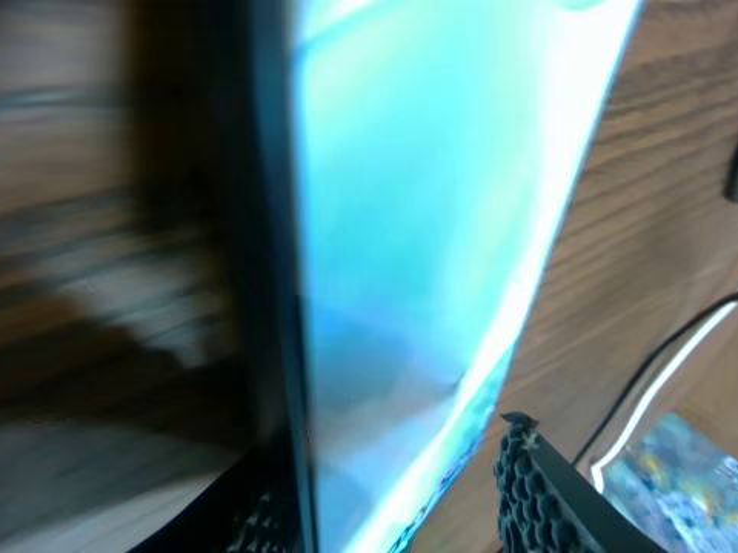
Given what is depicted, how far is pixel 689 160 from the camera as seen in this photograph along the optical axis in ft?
0.517

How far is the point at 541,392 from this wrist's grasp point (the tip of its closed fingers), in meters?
0.129

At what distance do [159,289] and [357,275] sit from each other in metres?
0.025

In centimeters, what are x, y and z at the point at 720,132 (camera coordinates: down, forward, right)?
(-4.8, 16.2, 11.7)

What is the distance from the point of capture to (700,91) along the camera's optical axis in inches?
5.19

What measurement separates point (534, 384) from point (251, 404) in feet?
0.445

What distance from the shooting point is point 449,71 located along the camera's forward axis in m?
0.059

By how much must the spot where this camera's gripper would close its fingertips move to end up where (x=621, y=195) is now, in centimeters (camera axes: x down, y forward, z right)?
(-5.7, 4.3, 7.0)

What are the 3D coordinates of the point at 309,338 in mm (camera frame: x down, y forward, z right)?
(9, 71, -8)

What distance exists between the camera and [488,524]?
0.300 m

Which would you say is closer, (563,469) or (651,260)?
(563,469)

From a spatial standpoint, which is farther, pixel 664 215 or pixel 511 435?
pixel 664 215

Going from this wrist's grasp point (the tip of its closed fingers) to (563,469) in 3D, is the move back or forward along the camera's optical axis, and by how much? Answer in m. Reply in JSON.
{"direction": "back", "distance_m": 0.022}

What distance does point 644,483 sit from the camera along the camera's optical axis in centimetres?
87.7

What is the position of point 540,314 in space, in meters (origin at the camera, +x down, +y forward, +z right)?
(0.011, 0.150, 0.052)

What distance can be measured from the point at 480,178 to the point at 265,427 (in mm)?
55

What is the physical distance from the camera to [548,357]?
18.0 cm

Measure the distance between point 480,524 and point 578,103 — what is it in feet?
0.883

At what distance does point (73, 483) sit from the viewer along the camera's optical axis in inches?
2.77

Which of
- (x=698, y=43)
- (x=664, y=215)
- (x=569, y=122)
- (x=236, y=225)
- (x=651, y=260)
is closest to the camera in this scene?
(x=236, y=225)

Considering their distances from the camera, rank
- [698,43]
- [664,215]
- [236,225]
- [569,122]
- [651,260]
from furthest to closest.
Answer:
[651,260]
[664,215]
[698,43]
[569,122]
[236,225]

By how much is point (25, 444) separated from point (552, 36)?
87 millimetres

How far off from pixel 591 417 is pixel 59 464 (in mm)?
314

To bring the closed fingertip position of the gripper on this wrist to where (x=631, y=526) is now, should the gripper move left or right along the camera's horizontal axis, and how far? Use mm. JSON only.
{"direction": "right", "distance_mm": 30}

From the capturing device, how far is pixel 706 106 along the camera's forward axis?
14.1cm

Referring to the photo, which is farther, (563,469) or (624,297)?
(624,297)

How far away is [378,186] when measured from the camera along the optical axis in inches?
2.44
